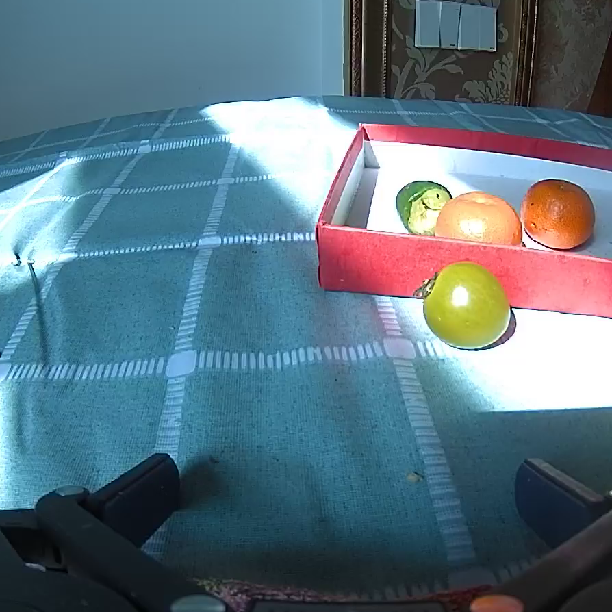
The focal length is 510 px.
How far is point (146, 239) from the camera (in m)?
0.28
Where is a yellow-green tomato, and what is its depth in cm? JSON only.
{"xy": [465, 308], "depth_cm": 19.1}
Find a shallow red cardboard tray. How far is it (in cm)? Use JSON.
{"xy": [370, 261], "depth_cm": 22.5}
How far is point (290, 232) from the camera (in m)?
0.29
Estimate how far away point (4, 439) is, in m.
0.16
